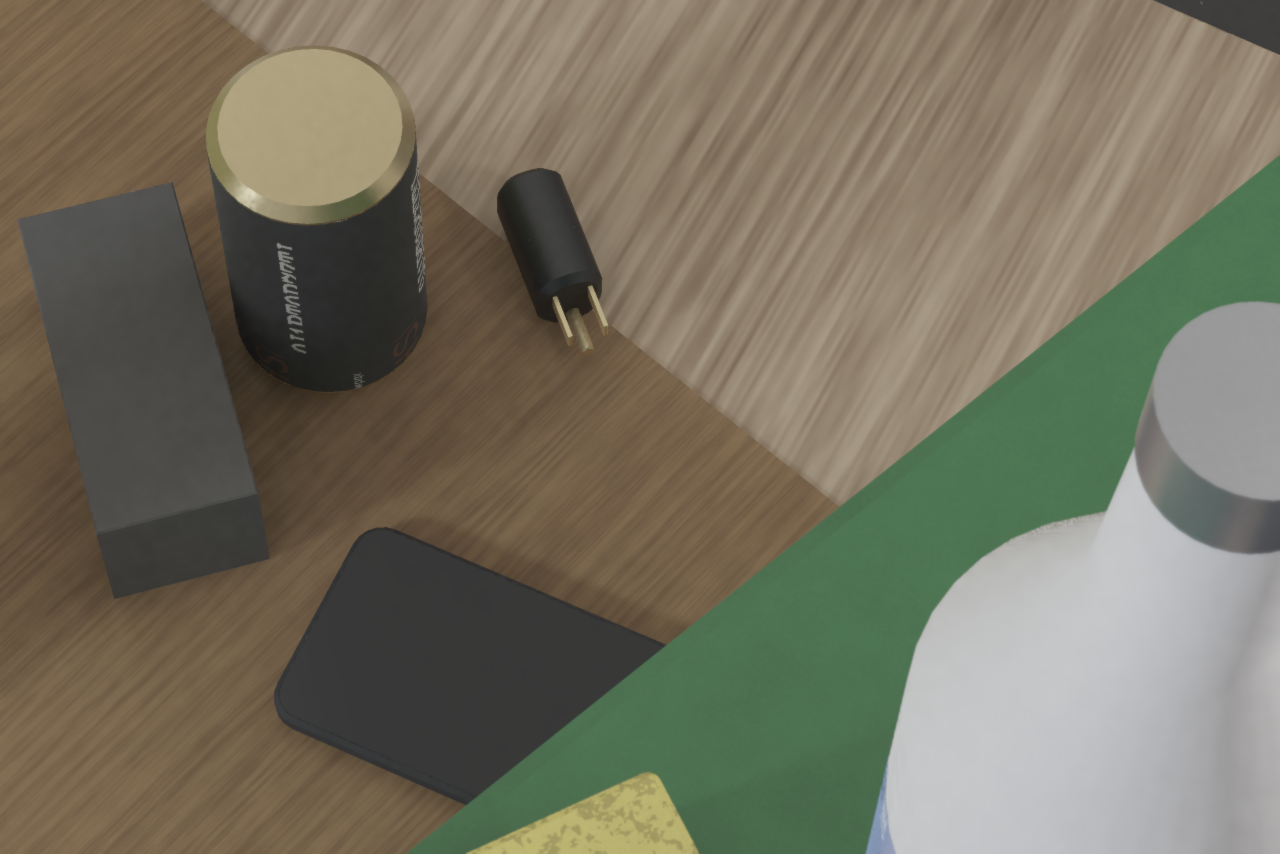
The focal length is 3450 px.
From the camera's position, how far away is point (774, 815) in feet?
2.474

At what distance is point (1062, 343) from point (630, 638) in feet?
1.147

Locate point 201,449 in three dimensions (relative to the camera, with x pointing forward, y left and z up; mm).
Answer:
(1111, 141, -7)

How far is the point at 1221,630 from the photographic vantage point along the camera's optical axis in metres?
0.494

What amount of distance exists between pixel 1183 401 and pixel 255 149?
652mm

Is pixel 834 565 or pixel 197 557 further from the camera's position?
pixel 197 557

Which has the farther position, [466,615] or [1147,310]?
[466,615]

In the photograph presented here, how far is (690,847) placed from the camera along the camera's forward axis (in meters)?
0.718

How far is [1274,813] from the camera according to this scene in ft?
1.759

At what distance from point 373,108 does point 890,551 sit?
0.359 metres

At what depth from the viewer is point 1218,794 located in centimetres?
52.7

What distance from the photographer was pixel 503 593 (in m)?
1.137

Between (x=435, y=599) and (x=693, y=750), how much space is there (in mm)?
384

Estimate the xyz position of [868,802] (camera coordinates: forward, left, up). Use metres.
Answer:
(0.756, -0.050, -0.082)

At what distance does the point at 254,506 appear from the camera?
111.2 centimetres

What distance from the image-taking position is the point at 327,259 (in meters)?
1.093

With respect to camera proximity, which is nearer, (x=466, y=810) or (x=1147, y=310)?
(x=466, y=810)
